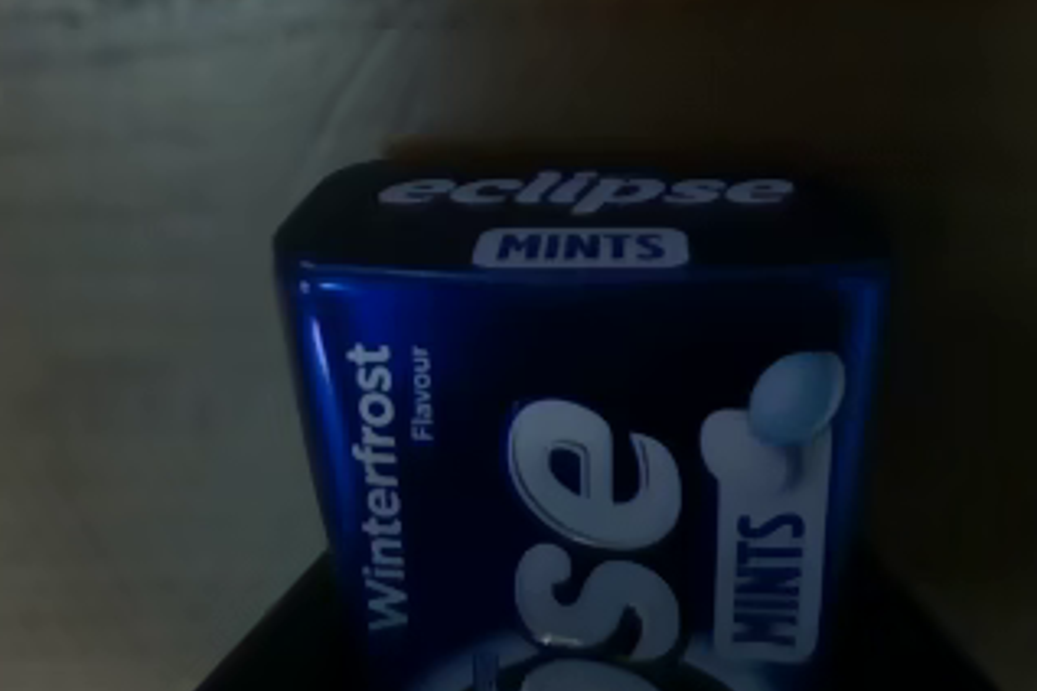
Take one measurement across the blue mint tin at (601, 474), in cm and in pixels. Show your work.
Real size: about 3.6 cm
Opposite edges: (314, 474), (859, 474)
Size in pixels = 859 - 314 = 545 px
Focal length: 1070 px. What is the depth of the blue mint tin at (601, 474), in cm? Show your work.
Distance = focal length * real size / size in pixels = 1070 * 3.6 / 545 = 7.1 cm
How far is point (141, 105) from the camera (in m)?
0.090
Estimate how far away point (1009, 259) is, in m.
0.093
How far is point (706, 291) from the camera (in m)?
0.066
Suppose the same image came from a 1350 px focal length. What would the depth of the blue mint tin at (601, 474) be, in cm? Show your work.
Distance = focal length * real size / size in pixels = 1350 * 3.6 / 545 = 8.9 cm
